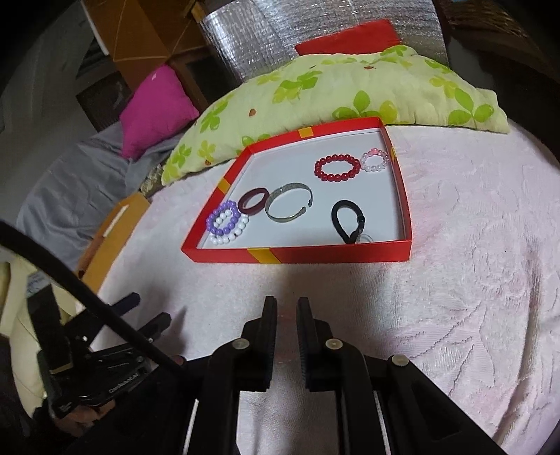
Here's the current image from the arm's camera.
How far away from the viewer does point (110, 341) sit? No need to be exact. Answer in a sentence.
The range from the camera to point (110, 341) is 0.27 m.

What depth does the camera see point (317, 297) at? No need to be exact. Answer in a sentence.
Judging by eye, point (317, 297) is 0.18 m from the camera.

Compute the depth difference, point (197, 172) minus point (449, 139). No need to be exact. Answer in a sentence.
The camera's distance to point (197, 172) is greater than its distance to point (449, 139) by 0.30 m.

